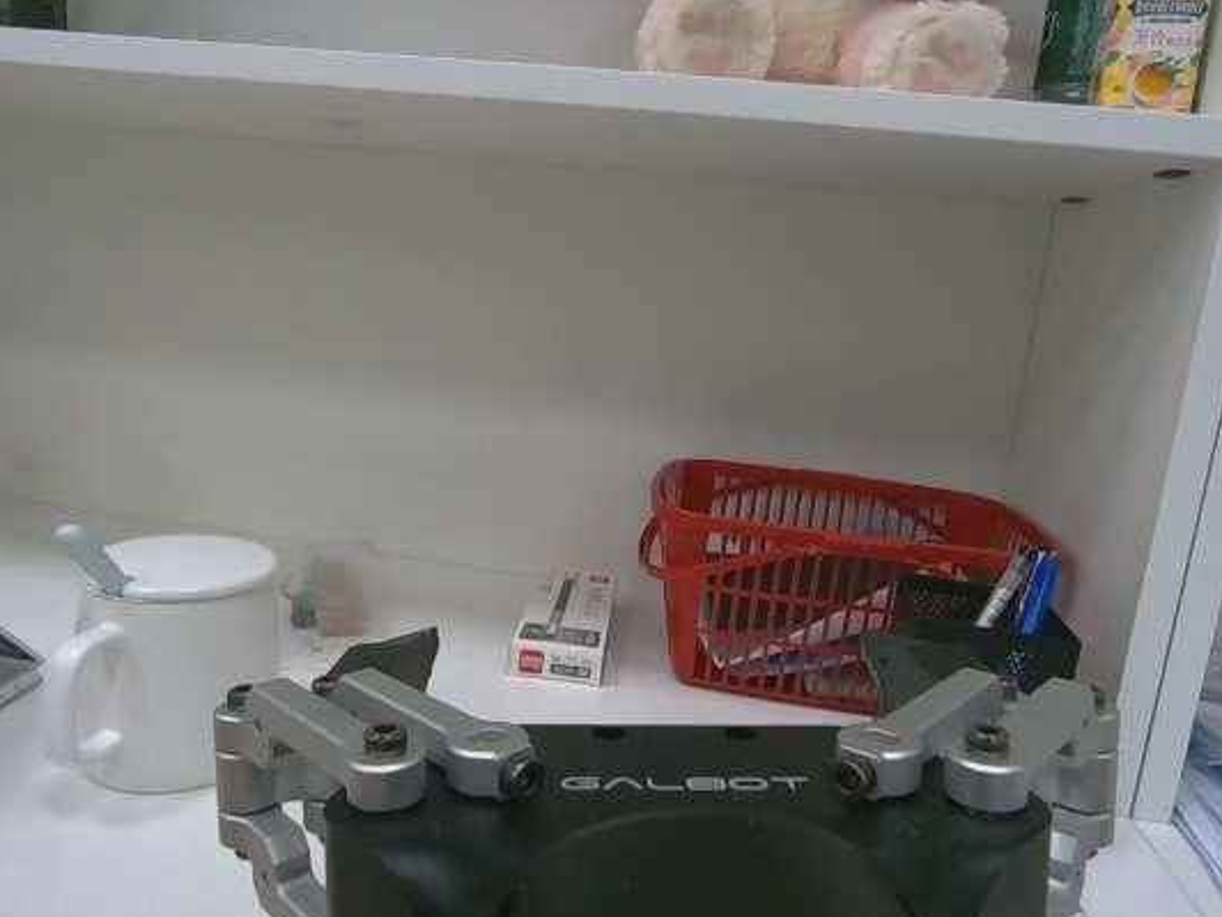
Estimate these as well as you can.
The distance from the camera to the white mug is 38.4 cm.
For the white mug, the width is 9.9 cm.
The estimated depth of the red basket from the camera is 51.7 cm.
